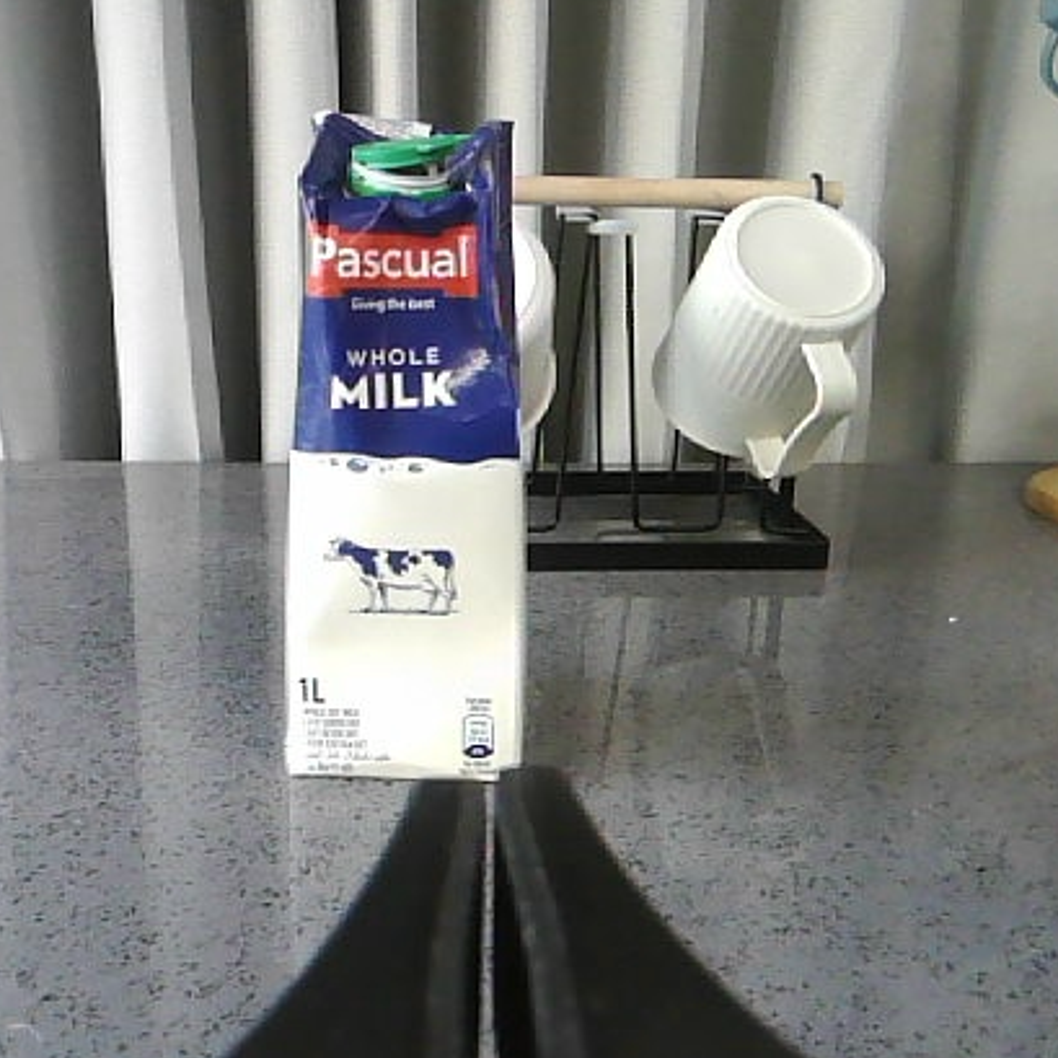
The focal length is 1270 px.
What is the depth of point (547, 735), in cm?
43.6
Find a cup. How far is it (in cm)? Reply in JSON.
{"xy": [754, 368], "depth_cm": 55.4}
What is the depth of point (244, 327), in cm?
76.4
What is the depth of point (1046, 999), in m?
0.315
